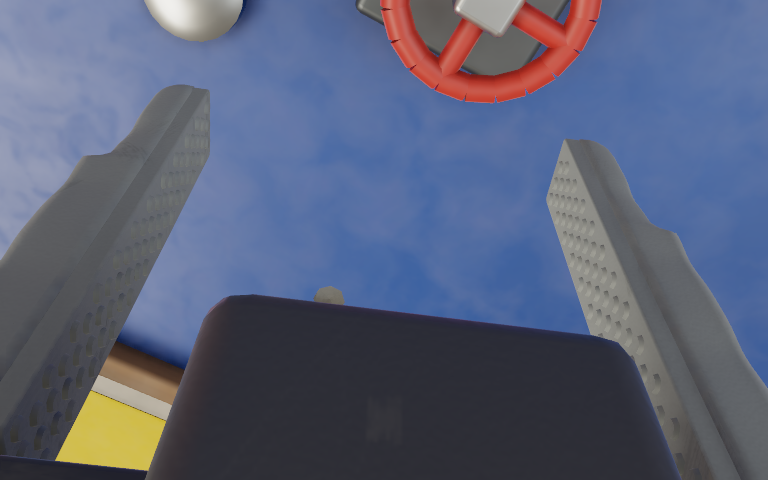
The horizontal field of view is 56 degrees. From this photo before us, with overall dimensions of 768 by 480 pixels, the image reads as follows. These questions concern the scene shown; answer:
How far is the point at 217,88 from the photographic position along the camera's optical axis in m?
0.499

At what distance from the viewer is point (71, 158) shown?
53.2cm

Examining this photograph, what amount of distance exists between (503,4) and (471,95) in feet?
0.151

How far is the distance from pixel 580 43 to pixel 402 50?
0.275 feet

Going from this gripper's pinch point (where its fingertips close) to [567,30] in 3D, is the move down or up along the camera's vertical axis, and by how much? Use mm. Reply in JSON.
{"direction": "up", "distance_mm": 76}

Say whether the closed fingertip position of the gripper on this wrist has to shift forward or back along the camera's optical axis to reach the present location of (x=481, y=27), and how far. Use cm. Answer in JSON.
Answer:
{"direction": "forward", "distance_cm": 16.5}

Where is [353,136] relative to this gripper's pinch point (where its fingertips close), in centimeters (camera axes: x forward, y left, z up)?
(34.3, 2.2, 5.2)

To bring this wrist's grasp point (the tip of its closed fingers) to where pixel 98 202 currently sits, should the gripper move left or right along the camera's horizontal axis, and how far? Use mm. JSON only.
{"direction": "left", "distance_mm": 46}

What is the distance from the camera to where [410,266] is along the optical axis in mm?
560

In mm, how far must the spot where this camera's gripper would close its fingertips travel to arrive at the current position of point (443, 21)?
276

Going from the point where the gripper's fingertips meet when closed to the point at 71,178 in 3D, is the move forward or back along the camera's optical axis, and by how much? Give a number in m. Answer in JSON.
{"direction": "back", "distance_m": 0.047}

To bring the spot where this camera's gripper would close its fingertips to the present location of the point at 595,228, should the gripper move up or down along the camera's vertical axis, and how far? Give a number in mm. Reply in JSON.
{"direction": "down", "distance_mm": 20}

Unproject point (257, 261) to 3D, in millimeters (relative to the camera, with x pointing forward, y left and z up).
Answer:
(566, 100, -17)

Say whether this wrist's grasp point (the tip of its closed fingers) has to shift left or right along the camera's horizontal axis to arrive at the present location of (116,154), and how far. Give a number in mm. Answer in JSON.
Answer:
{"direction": "left", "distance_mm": 48}

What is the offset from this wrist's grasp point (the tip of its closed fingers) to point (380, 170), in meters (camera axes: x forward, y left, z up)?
(0.355, 0.003, 0.029)

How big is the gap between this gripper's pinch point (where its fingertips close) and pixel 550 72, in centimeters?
20.2

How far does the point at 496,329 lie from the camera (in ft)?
0.168

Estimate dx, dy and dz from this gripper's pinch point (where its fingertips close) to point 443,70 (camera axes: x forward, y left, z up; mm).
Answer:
(180, -29, 60)

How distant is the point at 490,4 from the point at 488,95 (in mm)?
44

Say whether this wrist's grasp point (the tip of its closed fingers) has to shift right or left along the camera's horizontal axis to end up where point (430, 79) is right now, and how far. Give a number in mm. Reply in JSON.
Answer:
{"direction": "right", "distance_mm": 22}
